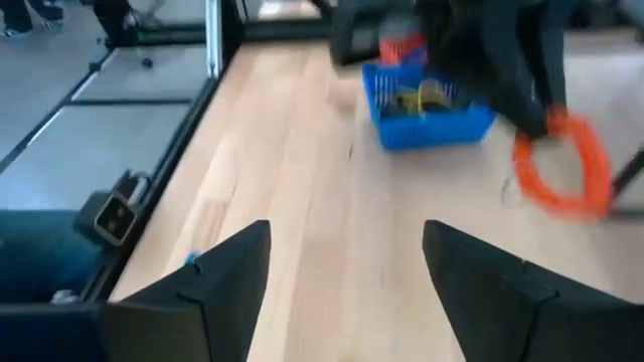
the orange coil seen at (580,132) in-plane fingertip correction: Right: 115 mm; up: 22 mm.
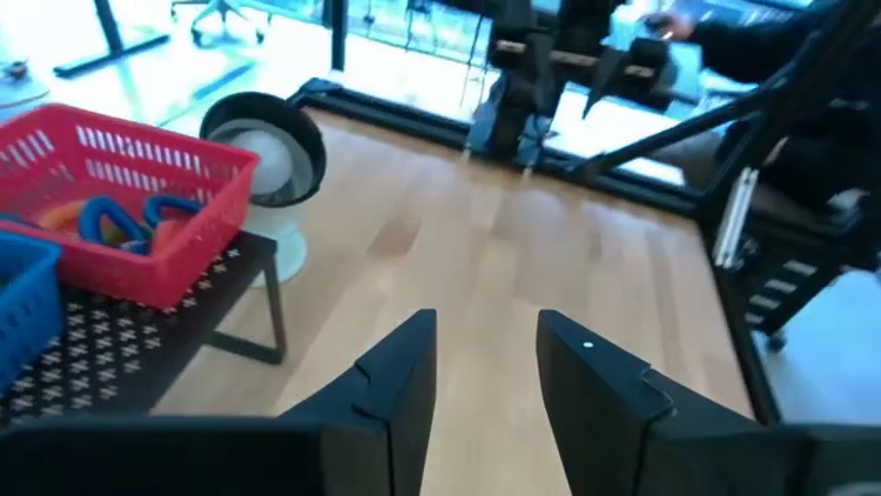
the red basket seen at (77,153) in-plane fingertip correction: Left: 273 mm; up: 14 mm.
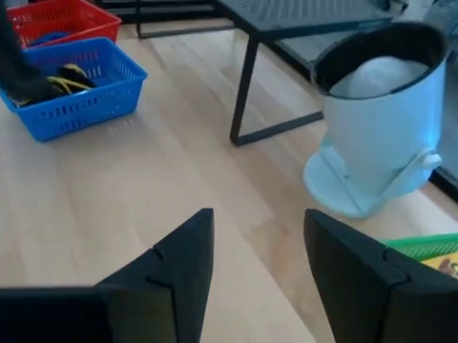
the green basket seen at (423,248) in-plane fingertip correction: Right: 167 mm; down: 115 mm.
